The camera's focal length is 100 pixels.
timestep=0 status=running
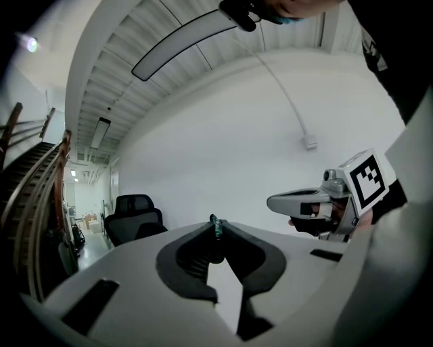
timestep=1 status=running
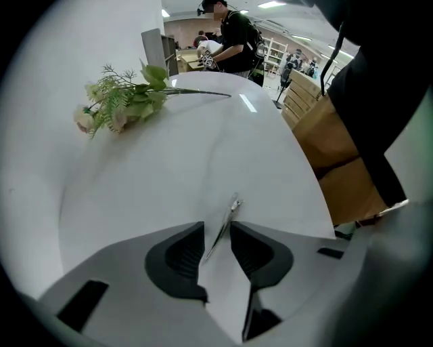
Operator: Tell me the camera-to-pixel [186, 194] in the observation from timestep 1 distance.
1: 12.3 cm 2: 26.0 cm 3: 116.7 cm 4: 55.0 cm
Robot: 1
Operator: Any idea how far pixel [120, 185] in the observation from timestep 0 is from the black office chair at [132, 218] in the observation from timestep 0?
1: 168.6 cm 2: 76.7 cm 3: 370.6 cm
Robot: 1
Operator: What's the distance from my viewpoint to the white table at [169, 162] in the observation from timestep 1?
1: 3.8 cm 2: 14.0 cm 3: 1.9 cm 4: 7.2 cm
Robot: 2
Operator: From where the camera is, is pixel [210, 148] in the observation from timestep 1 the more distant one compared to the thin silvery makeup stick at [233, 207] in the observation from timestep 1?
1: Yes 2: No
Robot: 1
